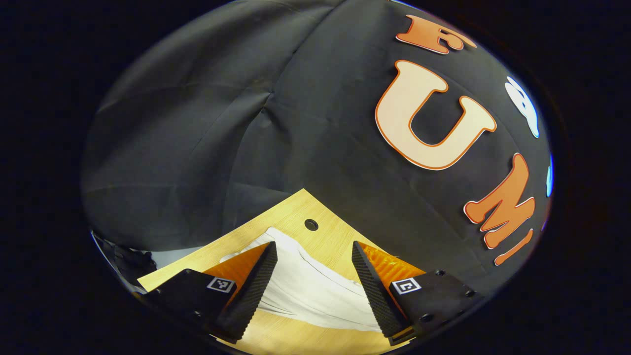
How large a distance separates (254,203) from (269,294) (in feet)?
1.58

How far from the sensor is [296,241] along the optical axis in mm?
475

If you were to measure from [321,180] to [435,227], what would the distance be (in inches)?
17.99

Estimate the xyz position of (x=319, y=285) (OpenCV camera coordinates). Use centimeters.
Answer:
(1.2, 37.0, 39.0)

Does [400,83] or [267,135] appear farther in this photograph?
[267,135]

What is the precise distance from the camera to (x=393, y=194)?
1.490 ft

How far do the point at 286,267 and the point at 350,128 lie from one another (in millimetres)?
527

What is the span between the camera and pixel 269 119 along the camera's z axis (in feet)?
1.59

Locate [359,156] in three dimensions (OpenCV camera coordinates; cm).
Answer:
(14.1, -8.9, 48.7)

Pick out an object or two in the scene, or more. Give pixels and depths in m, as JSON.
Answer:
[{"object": "black cloth wall", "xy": [196, 148], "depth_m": 0.400}]

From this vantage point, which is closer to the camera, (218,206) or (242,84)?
(242,84)

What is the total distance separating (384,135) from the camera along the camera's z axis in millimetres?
412

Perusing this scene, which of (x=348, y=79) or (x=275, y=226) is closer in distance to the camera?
(x=348, y=79)

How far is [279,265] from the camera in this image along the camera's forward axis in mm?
406

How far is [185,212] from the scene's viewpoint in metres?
0.51

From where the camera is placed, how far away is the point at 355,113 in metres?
0.43

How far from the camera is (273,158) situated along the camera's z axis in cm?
57.5

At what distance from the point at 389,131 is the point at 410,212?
0.957 feet
